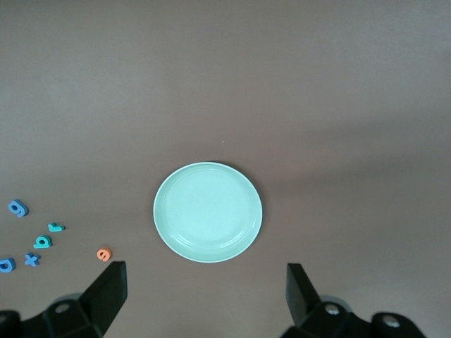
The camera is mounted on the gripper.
need to line the fingers up with the blue plate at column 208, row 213, which way, left or right?
left
The blue plate: how far in front of the fingers, along the direction the hand points?
35.0 centimeters
